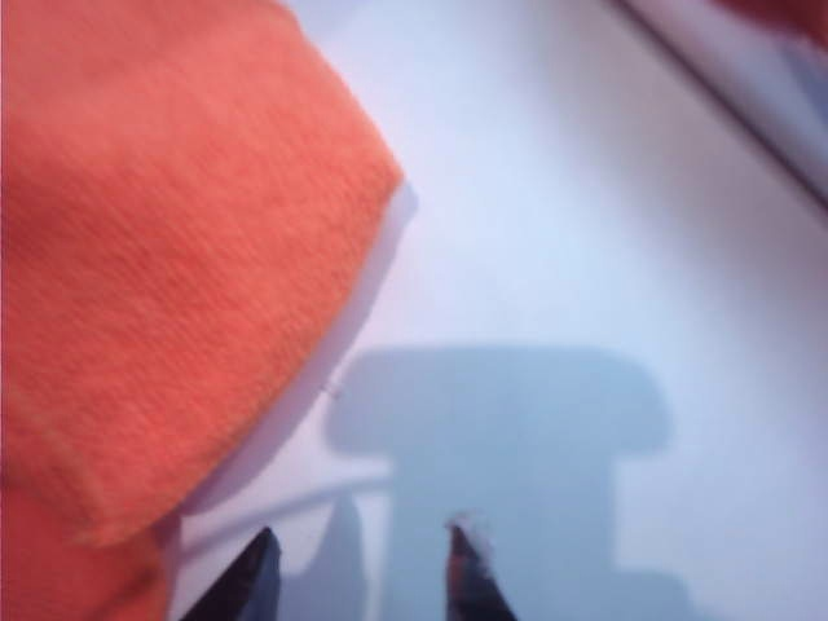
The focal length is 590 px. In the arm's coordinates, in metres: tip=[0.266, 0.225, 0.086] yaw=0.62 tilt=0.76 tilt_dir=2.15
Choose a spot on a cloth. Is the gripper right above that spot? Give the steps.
Cloth: at (168, 260)
Going straight down, the gripper lands at: (379, 500)
Error right in the image ≈ -0.040 m
Error up in the image ≈ 0.048 m
Image right, in the arm's axes = (cos(yaw), sin(yaw)) = (cos(0.62), sin(0.62)) = (0.814, 0.581)
Image up, in the arm's axes = (-sin(yaw), cos(yaw)) = (-0.581, 0.814)
Move = error right × image right + error up × image up = -0.040 × (0.814, 0.581) + 0.048 × (-0.581, 0.814) = (-0.060, 0.016) m
New position = tip + move = (0.266, 0.225) + (-0.060, 0.016) = (0.206, 0.241) m
Distance to move = √((-0.060)² + 0.016²) = 0.062 m
Lined up (within 0.02 m)? 0.062 ≥ 0.02, so no
